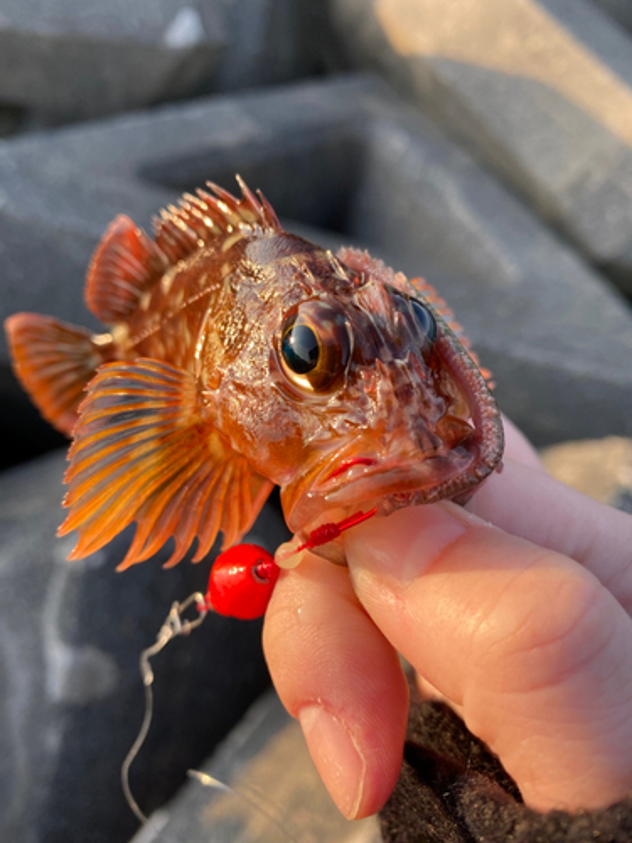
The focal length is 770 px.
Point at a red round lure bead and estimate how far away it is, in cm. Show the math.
Position in the image: (241, 582)
Opposite edges: (223, 614), (262, 548)
Span in pixels = √((262 − 223)² + (614 − 548)²) = 77 px
Physical span ≈ 1.0 cm
Depth = focal length × physical span / span in pixels = 770 × 1.0 / 77 = 10.0 cm
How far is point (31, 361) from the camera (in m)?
0.139
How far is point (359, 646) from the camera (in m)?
0.098
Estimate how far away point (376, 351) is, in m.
0.084
